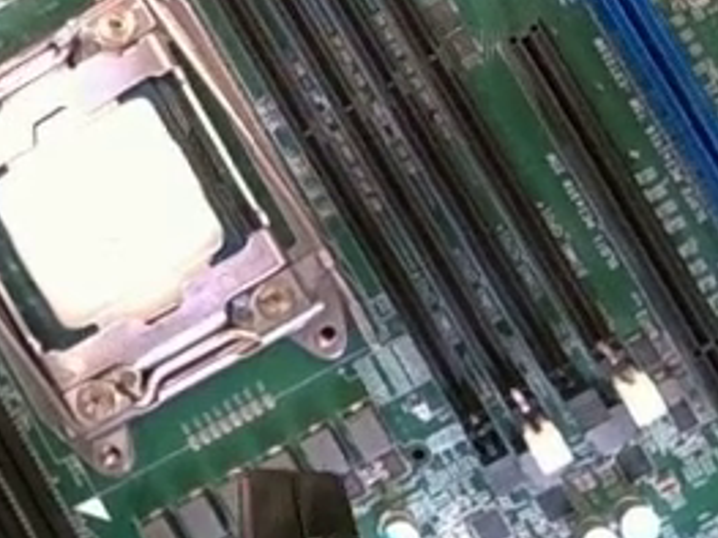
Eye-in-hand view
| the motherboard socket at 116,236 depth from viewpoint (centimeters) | 23.0 |
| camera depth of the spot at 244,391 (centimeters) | 24.0 |
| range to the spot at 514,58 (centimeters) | 23.4 |
